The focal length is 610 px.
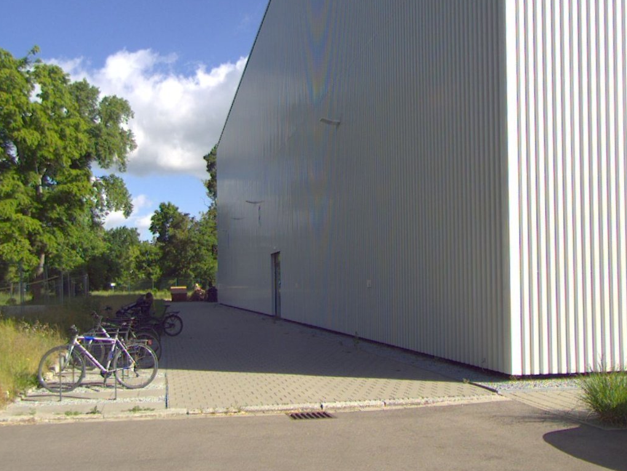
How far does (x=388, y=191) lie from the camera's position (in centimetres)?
1392

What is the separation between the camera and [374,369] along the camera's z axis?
10.2m

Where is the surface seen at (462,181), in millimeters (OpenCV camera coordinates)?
(2499, -848, 10567)

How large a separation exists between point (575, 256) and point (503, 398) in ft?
9.29

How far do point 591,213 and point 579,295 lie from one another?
1.21 meters

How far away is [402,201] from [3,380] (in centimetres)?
836

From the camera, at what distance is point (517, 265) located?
9.32 metres

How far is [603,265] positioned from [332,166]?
973cm

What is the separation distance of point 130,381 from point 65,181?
36449 millimetres

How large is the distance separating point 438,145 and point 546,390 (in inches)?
190

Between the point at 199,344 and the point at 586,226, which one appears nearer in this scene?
the point at 586,226

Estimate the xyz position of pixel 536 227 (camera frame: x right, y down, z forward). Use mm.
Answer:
(3319, -95, 9408)

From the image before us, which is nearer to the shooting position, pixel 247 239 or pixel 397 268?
pixel 397 268

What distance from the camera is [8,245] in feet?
130

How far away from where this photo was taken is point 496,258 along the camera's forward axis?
9471 mm

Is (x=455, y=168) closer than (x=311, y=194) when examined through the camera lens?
Yes

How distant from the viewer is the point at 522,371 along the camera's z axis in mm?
9271

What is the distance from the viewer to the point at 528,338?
9.28 meters

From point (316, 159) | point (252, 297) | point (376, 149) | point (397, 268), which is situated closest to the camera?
point (397, 268)

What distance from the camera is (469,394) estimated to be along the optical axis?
8094 millimetres

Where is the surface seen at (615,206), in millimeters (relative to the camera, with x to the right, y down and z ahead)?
(4627, -406, 9818)

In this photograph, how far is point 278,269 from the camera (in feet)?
86.7

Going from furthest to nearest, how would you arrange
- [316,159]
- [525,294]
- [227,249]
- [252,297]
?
[227,249], [252,297], [316,159], [525,294]
